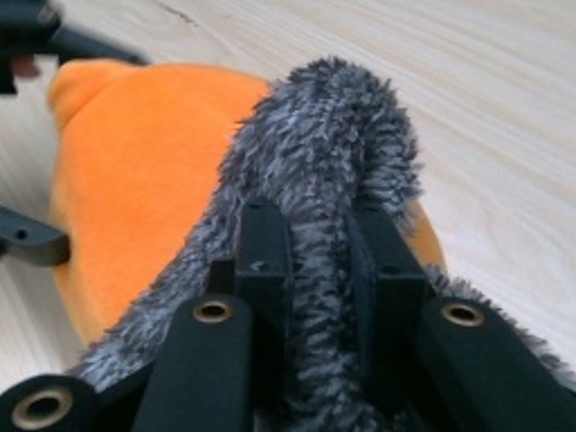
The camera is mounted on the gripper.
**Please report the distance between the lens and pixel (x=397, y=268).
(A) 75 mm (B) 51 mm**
A

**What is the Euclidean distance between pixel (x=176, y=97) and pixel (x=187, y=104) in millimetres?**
6 mm

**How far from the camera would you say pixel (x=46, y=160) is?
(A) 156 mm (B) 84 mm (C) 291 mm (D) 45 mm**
C

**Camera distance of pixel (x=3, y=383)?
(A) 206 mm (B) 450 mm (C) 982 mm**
A

